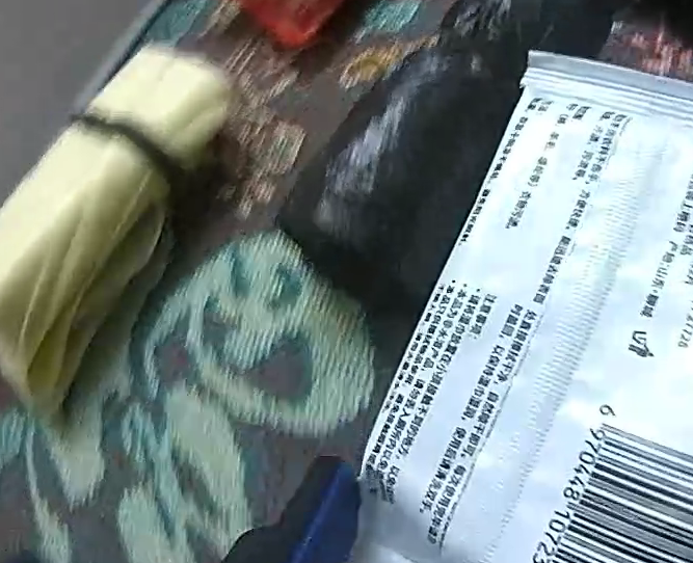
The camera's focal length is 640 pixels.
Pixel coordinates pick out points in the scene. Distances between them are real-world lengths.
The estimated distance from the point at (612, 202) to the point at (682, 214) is 1.3 cm.
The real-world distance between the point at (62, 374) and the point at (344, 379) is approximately 8.7 cm.
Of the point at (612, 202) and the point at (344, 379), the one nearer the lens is the point at (612, 202).
